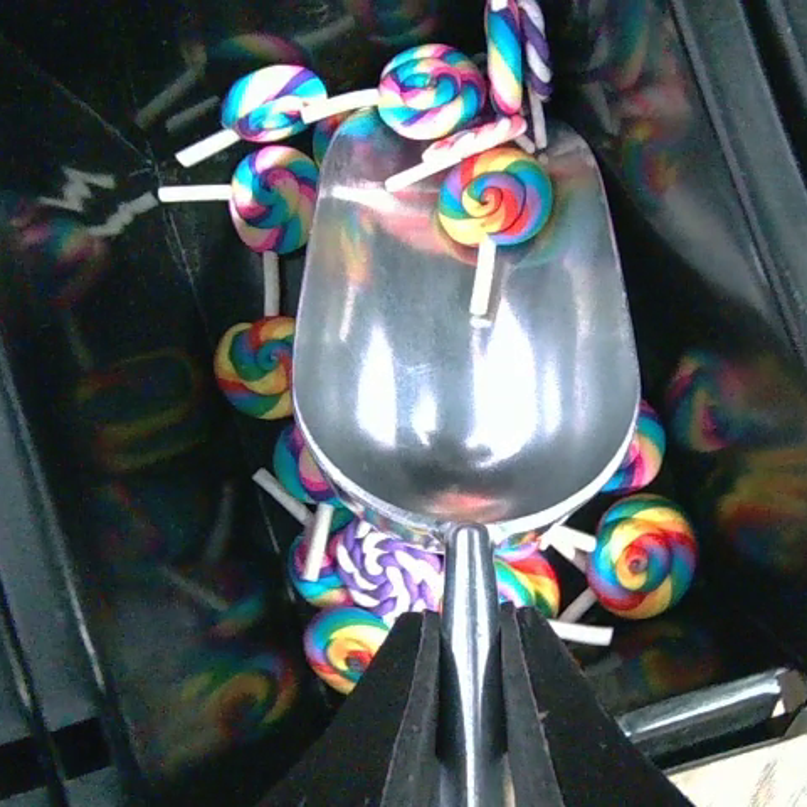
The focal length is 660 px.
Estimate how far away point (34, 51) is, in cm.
11.7
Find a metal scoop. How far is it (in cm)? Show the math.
Position in the image: (463, 436)
Edges: (312, 452), (616, 468)
Apparent size = √((616 - 312)² + (468 - 452)²) = 304 px
Physical size ≈ 4.7 cm
Distance = focal length · physical size / apparent size = 660 · 4.7 / 304 = 10.2 cm
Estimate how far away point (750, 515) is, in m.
0.122
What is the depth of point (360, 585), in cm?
14.8
